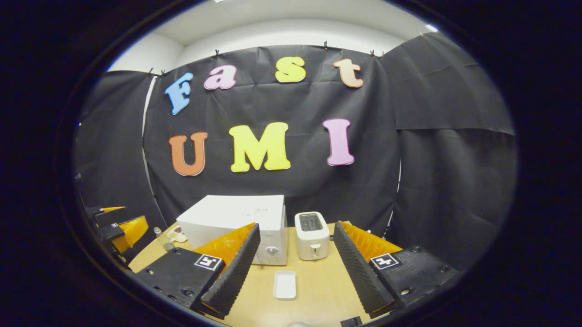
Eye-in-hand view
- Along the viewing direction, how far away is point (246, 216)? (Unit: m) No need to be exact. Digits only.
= 0.48
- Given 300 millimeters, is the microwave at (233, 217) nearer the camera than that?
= no
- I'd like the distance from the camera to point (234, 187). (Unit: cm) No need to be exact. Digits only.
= 85
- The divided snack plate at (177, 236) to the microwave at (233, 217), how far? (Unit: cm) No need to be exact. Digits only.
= 49
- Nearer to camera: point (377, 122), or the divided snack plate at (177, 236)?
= divided snack plate at (177, 236)
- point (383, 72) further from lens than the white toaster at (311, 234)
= yes
